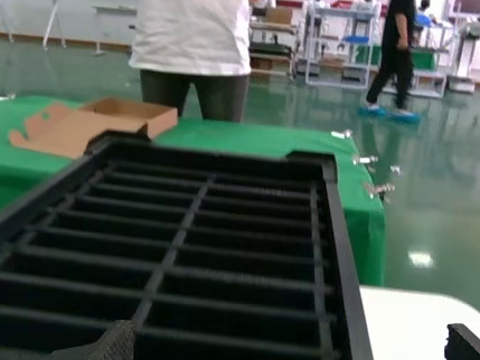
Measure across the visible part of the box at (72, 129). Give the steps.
Physical size ≈ 44.4 cm
Edges: (9, 136), (177, 119)
Apparent size = √((177 − 9)² + (136 − 119)²) = 169 px
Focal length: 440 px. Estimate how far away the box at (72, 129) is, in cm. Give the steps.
Depth = focal length × physical size / apparent size = 440 × 44.4 / 169 = 115.6 cm
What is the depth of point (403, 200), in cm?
271.5
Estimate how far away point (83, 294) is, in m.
0.34
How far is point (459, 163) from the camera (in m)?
3.53
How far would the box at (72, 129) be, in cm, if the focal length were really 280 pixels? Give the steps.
Depth = focal length × physical size / apparent size = 280 × 44.4 / 169 = 73.6 cm
